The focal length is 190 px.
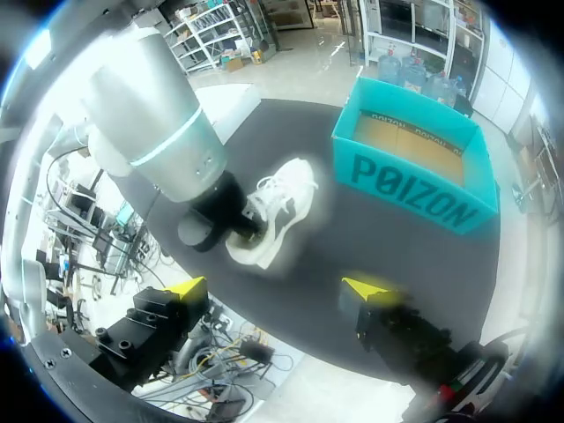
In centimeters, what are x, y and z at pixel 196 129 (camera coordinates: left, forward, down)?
(7.5, 15.1, -7.8)

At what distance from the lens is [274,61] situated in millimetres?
2421

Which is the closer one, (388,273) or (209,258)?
(388,273)

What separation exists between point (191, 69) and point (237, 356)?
5.446 metres

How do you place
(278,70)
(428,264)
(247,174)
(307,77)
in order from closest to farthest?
(428,264)
(247,174)
(307,77)
(278,70)

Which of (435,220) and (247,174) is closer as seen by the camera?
(435,220)

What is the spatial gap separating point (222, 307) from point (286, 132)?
1045 millimetres

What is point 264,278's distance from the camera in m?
0.415

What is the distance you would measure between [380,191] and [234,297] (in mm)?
429

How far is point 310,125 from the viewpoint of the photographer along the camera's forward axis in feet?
1.801

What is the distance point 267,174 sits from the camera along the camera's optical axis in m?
0.519

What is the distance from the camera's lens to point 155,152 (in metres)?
0.133

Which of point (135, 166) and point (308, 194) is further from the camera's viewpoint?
point (308, 194)

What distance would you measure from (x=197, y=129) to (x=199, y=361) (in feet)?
4.086

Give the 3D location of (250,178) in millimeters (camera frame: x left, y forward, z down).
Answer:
(73, 531, -102)

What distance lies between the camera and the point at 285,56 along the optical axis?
241.5cm

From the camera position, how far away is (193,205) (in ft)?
0.794

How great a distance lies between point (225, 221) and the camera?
0.831 feet

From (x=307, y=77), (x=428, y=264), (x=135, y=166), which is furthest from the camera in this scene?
(x=307, y=77)

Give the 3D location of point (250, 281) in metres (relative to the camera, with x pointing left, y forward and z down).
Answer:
(0.060, 0.421, 0.161)

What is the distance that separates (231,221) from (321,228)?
232mm

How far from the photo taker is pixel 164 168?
151 millimetres

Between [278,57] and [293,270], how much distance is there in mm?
3545
